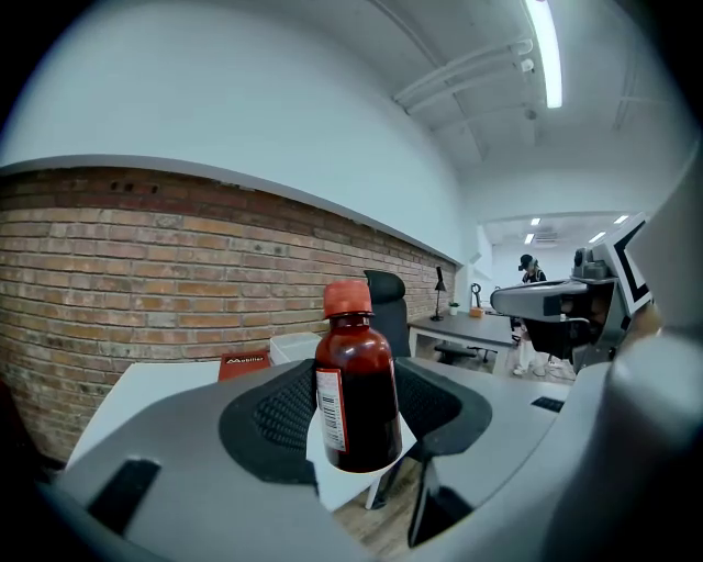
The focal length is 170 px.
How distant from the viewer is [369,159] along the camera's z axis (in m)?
0.79

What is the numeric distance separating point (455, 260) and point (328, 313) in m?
2.12

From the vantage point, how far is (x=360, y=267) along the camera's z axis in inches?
37.71

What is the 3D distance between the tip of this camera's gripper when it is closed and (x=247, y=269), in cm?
62.1

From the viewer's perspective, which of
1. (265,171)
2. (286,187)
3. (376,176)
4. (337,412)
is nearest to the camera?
(337,412)

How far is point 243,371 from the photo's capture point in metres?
0.41

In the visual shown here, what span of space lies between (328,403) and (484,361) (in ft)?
9.13

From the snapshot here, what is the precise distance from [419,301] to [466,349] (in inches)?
27.71

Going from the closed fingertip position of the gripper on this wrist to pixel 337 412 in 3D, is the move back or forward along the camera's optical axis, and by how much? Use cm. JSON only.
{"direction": "back", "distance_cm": 1.9}

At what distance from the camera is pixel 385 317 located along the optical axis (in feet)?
2.82

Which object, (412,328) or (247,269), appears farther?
(412,328)

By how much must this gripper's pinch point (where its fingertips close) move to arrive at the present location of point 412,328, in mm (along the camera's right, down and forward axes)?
(470, 340, 1148)

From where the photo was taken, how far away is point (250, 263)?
0.58 m

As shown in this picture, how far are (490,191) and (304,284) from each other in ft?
9.28

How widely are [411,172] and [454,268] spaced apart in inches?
64.70

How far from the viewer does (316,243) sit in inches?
30.08

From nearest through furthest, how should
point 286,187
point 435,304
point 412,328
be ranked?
point 286,187
point 412,328
point 435,304

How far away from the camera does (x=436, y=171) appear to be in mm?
1471

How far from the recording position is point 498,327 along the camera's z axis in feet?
3.58

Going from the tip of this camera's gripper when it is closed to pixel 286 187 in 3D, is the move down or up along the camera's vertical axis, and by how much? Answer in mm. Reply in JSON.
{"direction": "up", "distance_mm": 388}

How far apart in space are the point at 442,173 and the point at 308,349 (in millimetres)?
2158

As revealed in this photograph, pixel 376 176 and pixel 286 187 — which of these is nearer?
pixel 286 187

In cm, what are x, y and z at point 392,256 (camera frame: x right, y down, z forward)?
(28.5, -16.9, 115.9)

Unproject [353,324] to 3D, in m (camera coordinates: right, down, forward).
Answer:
(0.000, 0.028, 0.103)

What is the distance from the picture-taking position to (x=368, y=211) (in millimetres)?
794

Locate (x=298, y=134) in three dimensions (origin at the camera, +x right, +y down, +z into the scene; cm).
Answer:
(-21.6, -57.7, 51.4)

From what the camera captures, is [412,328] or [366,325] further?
[412,328]
